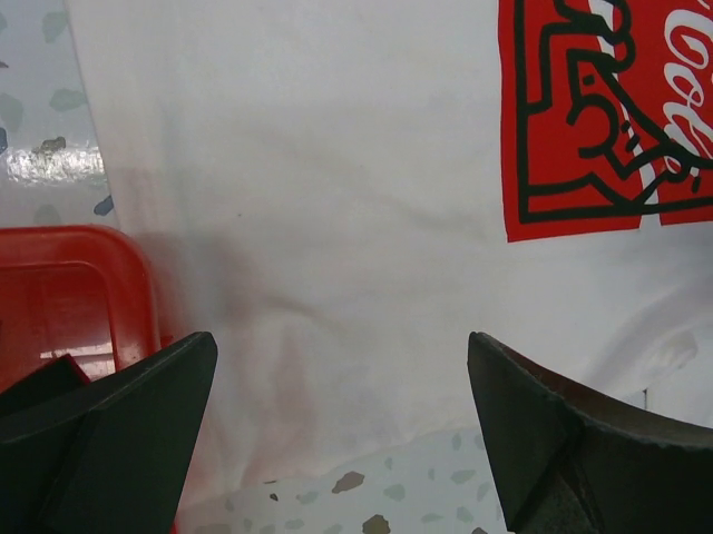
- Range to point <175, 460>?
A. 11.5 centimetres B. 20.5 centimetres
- A
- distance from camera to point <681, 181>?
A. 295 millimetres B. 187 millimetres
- A
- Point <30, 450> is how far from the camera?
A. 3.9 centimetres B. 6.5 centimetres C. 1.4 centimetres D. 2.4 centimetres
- B
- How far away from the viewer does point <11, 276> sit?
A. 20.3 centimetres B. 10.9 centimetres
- A
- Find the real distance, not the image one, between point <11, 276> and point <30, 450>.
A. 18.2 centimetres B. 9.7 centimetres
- A
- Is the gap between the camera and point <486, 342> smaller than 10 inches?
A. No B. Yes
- B
